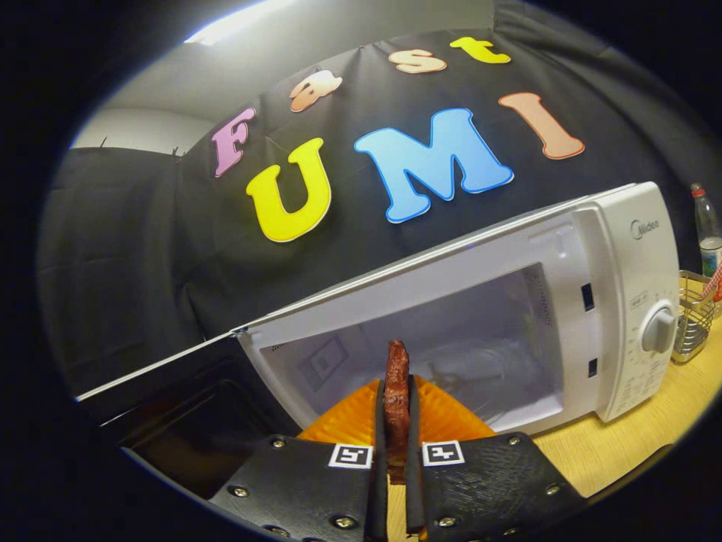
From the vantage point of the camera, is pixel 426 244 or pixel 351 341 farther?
pixel 426 244

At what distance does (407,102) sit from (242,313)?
0.89 metres

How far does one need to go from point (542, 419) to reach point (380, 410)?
18.0 cm

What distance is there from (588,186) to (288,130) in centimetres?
92.4

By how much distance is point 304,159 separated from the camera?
660mm

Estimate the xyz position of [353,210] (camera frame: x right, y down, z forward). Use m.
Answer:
(-0.023, -0.175, 0.605)

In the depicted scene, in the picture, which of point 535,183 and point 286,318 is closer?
point 286,318

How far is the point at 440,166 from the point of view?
52.3 centimetres

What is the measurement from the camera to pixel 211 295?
77.1 cm

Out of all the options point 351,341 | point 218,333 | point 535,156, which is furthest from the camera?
point 218,333

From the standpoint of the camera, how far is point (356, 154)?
23.64 inches

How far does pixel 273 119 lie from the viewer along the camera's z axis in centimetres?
72.5

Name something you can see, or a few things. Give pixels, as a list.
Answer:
- microwave [630,301]
- reddish-brown food [397,376]

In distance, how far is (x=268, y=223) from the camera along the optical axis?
2.291ft

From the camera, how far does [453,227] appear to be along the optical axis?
0.52m

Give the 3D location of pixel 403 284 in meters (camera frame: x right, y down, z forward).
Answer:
(0.024, 0.008, 0.136)

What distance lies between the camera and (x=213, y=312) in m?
0.77

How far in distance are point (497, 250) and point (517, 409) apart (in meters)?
0.20
